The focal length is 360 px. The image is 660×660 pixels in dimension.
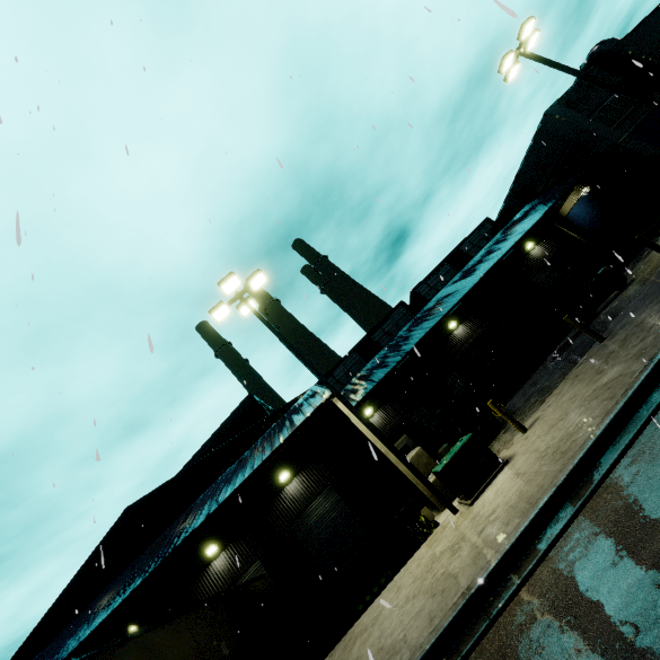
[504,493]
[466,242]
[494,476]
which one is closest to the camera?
[504,493]

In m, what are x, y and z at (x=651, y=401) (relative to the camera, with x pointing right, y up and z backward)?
(5.09, -1.13, -5.93)

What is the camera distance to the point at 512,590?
501cm

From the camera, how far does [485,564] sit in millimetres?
5710

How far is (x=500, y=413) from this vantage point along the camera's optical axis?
415 inches

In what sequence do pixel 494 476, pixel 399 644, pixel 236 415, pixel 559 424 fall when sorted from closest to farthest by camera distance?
pixel 399 644 → pixel 559 424 → pixel 494 476 → pixel 236 415

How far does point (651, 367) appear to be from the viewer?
20.7 feet

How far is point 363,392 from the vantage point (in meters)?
21.4

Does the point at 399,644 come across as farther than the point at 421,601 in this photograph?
No

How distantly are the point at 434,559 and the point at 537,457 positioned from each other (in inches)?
126

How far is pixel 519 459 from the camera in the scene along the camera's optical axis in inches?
344

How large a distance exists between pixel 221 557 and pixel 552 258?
30955 mm

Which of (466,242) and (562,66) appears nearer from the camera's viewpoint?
(562,66)

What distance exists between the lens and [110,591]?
16.3 meters

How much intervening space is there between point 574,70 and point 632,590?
19.4m

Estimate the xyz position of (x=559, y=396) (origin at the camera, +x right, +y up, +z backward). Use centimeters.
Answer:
(637, -186, -1032)

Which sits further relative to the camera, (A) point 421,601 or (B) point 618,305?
(B) point 618,305

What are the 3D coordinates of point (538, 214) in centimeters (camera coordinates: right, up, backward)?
(1391, 768, -2456)

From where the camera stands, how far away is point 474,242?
1342 inches

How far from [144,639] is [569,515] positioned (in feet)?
34.3

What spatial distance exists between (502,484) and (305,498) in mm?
12858

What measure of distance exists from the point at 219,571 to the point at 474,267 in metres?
24.5

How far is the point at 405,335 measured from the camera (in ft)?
83.5
